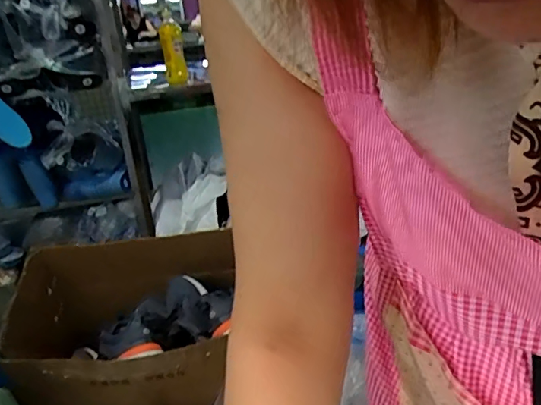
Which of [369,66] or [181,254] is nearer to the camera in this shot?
[369,66]

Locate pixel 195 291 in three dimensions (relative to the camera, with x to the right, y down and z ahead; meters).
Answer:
(-0.183, 0.219, 1.212)

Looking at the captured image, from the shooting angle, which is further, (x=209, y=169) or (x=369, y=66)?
(x=209, y=169)

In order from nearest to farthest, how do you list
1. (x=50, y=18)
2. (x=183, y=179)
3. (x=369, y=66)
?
1. (x=369, y=66)
2. (x=50, y=18)
3. (x=183, y=179)

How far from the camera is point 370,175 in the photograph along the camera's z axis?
0.846ft

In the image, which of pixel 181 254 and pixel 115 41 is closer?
pixel 181 254

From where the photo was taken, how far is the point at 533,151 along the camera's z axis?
0.184 metres

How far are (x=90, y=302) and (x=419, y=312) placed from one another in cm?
137.8

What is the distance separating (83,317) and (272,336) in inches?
55.38

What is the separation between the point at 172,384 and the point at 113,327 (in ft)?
0.640

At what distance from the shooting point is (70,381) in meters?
0.997

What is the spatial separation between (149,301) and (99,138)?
681 mm

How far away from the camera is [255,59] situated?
9.79 inches

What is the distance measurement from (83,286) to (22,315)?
0.275m

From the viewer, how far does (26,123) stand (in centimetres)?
163.4

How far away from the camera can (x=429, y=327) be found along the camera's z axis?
404 millimetres

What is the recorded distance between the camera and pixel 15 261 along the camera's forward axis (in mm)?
1762

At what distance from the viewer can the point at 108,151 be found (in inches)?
64.56

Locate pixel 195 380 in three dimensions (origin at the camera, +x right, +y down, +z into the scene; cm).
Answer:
(-15.6, 37.1, 103.0)

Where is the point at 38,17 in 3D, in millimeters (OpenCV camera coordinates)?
(-667, -531, 1421)

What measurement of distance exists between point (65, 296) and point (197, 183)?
544mm

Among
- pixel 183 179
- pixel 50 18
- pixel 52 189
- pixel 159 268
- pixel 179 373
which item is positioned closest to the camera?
pixel 179 373

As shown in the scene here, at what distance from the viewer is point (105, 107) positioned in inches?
63.53
